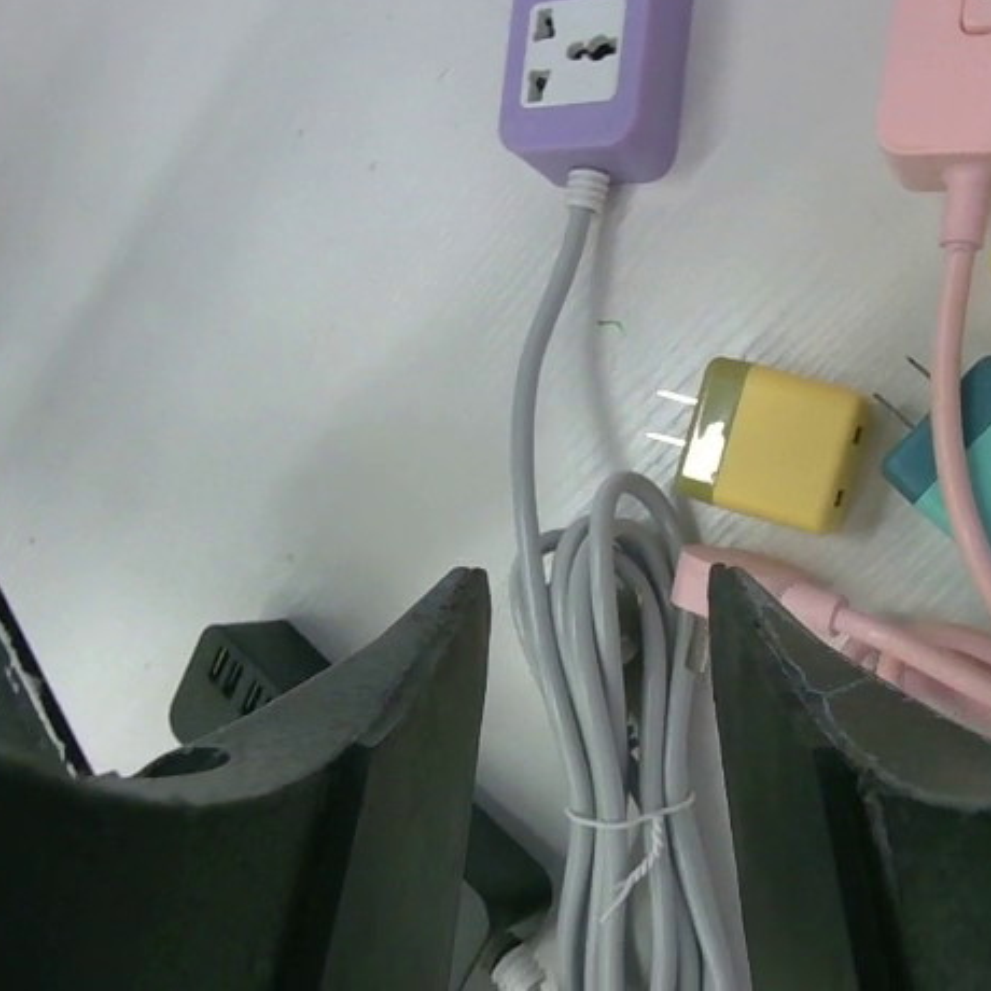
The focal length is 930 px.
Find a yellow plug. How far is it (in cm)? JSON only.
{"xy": [774, 442], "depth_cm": 25.2}
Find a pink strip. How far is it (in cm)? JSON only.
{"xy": [985, 54], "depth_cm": 21.5}
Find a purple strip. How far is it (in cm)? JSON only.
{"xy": [597, 54], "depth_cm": 28.5}
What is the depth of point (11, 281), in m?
0.458
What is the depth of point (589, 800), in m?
0.264
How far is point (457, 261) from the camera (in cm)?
33.6
